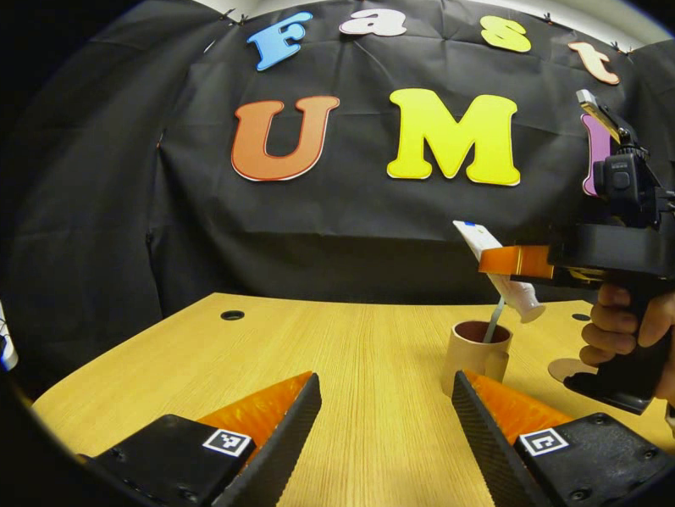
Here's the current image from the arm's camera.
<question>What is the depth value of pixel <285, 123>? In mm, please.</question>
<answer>649 mm.</answer>
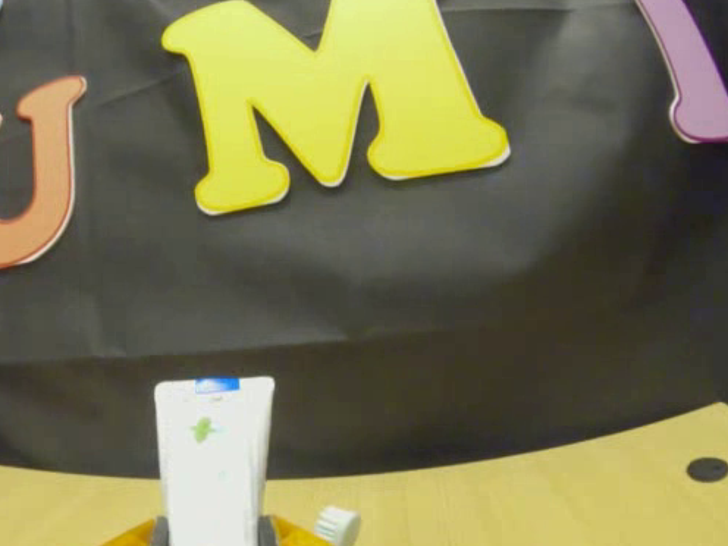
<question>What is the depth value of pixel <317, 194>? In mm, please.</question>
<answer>508 mm.</answer>
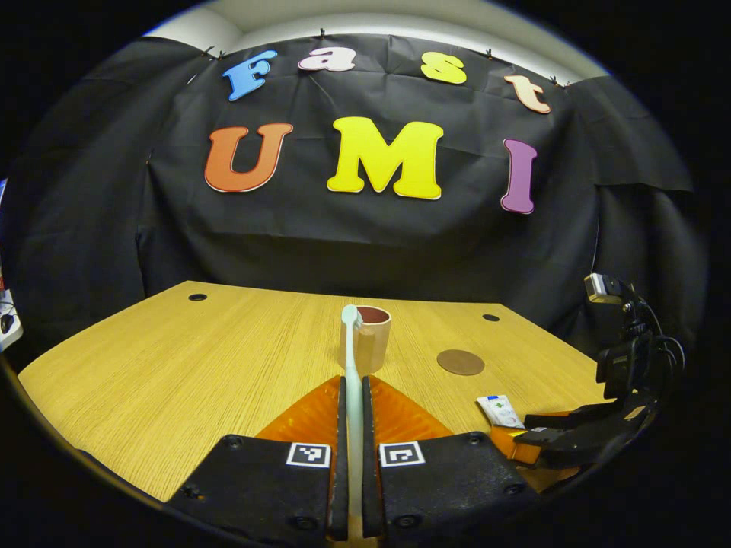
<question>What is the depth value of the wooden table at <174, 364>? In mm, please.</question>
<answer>263 mm.</answer>
